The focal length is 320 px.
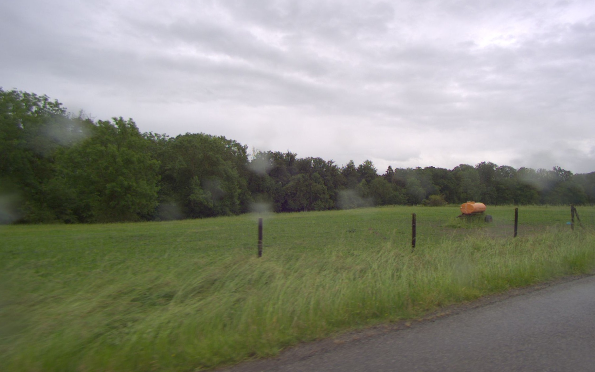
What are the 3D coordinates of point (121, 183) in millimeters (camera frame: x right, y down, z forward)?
(-19573, -269, 35942)

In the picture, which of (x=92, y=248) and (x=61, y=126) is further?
(x=61, y=126)

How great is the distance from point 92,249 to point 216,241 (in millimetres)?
4168

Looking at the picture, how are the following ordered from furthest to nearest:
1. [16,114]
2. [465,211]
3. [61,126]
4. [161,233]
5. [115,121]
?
[61,126], [16,114], [115,121], [465,211], [161,233]

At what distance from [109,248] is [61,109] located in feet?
194

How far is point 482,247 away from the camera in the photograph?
8.51 meters

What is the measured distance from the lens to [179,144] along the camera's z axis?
6448cm

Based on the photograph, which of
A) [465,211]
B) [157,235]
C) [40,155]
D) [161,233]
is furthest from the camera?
[40,155]

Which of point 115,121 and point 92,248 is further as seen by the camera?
point 115,121

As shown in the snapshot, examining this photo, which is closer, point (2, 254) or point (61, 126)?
point (2, 254)

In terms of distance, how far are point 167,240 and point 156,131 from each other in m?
64.7

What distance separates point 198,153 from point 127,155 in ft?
93.7

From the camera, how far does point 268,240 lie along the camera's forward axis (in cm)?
1319

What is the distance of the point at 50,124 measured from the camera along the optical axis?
1811 inches

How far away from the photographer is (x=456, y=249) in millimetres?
7698

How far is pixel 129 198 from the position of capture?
3773 cm

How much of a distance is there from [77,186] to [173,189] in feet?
107

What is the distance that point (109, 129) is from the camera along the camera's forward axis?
37.4 metres

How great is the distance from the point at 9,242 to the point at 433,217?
25.6m

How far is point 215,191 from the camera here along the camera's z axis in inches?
2931

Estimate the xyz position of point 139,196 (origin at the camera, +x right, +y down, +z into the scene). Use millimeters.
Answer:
(-19921, 1309, 40770)

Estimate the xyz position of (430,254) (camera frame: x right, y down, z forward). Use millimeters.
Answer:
(3044, 1503, 7365)

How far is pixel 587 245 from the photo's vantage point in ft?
27.4
